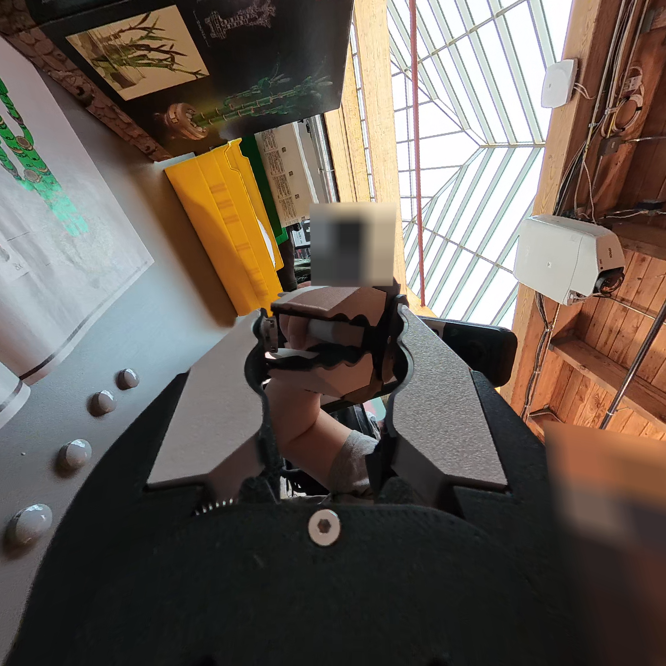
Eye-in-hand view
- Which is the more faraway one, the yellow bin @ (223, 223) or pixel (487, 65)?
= pixel (487, 65)
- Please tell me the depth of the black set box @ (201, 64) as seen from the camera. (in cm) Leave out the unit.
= 25.6
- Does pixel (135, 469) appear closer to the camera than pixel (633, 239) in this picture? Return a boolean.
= true
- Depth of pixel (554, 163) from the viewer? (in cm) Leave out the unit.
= 215.5
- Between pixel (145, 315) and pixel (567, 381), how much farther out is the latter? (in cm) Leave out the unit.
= 305.2
